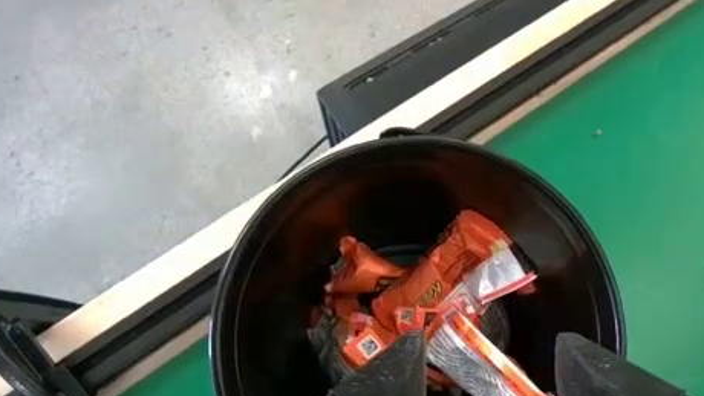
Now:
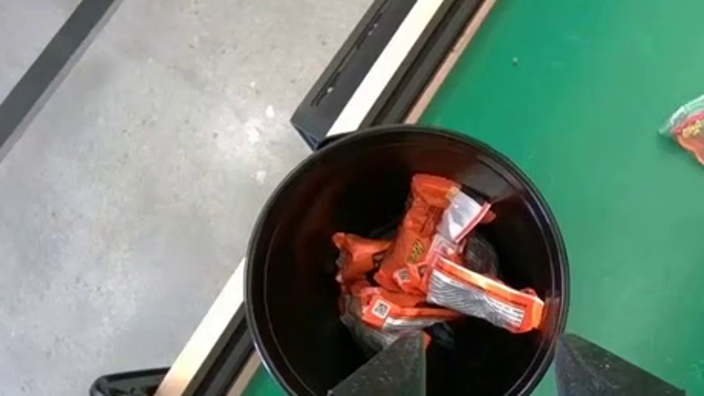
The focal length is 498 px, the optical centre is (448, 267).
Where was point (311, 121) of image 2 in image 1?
[338, 102]
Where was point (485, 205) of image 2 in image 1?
[530, 275]
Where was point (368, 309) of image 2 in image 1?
[353, 341]
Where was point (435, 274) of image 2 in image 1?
[445, 330]
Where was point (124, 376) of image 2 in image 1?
[14, 297]
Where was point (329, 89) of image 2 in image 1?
[369, 79]
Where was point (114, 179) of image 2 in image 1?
[101, 71]
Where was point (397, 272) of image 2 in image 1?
[400, 309]
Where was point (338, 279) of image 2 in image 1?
[327, 287]
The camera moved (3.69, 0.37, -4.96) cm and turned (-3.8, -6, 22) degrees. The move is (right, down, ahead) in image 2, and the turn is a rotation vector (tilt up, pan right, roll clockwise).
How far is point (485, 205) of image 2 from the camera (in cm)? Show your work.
Match in image 1: (530, 275)
Lens distortion: small
With the camera's turn undone = (530, 275) rotated by (3.8, 6, -22) degrees = (574, 200)
Parallax in x = 574 - 485 = 89 px
Pixels from centre = 574 - 448 = 126 px
Depth = (focal length * move right - pixels from centre * move ahead) / parallax = (498 * 3.69 - 126 * (-4.96)) / 89 = (1837.62 - (-624.96)) / 89 = 2462.58 / 89 = 27.7 cm
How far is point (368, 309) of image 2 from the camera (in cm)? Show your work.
Match in image 1: (353, 341)
Lens distortion: small
With the camera's turn undone = (353, 341) rotated by (3.8, 6, -22) degrees = (433, 327)
Parallax in x = 433 - 368 = 65 px
Pixels from centre = 433 - 448 = -15 px
Depth = (focal length * move right - pixels from centre * move ahead) / parallax = (498 * 3.69 - (-15) * (-4.96)) / 65 = (1837.62 - 74.4) / 65 = 1763.22 / 65 = 27.1 cm
